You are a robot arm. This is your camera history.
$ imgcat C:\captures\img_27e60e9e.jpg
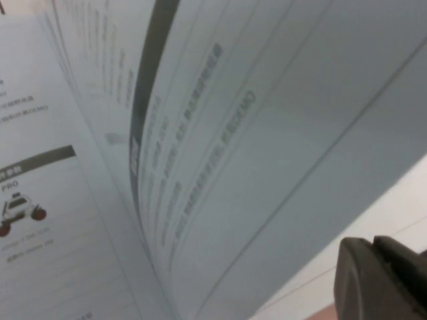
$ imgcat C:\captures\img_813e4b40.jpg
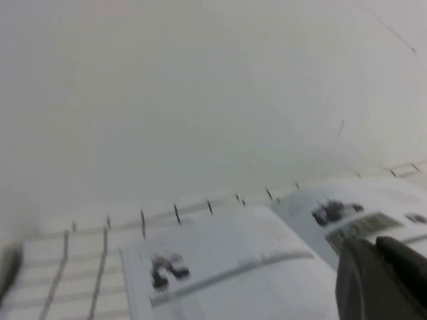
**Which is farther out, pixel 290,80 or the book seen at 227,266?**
Pixel 290,80

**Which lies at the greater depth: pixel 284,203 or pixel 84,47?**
Pixel 284,203

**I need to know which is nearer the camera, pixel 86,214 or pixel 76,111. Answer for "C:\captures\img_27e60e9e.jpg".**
Pixel 86,214

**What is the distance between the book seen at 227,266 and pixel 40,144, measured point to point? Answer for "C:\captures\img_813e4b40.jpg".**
11.2 inches

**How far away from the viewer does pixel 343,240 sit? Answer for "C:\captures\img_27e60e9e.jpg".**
4.3 inches

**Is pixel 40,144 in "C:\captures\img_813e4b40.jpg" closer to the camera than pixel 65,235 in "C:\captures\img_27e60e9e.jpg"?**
No

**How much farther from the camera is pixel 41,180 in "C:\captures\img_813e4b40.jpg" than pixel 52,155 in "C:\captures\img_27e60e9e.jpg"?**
10.8 inches

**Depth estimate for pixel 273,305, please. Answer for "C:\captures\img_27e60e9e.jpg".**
9.0 inches

